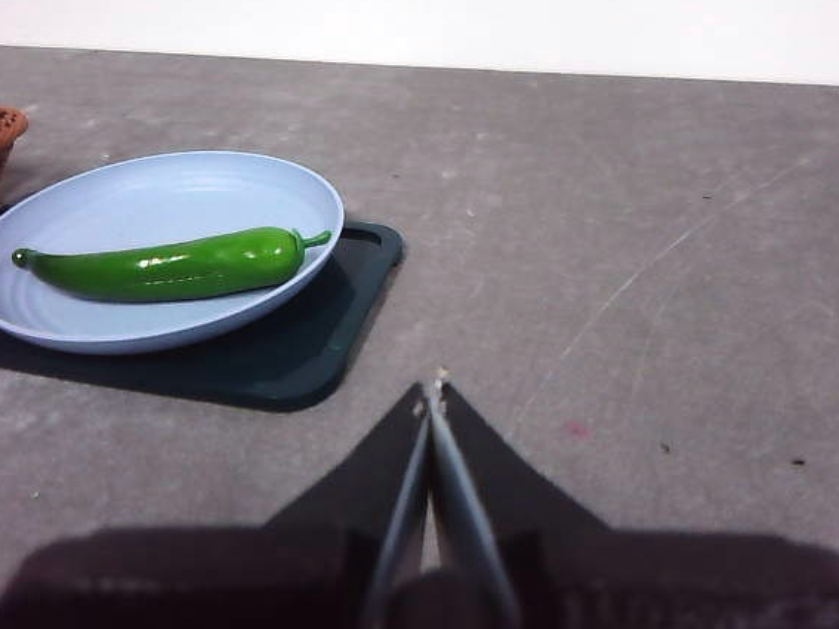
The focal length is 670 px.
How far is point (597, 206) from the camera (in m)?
0.462
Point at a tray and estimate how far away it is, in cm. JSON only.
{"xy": [317, 348], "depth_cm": 33.0}
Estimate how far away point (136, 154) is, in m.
0.539
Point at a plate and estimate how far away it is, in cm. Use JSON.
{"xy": [169, 185], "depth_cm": 45.1}
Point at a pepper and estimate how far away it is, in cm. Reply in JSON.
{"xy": [169, 264], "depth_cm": 34.6}
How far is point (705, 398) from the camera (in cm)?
30.6
